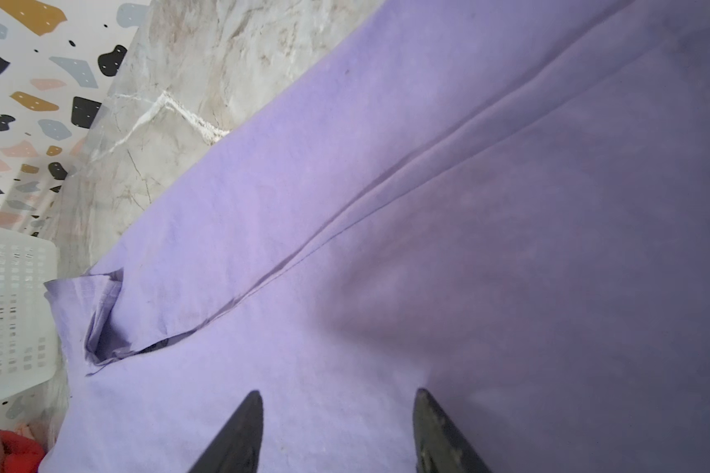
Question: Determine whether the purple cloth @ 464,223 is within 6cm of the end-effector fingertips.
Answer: No.

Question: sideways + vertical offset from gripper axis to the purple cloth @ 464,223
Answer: Right by 4.4cm, up by 5.2cm.

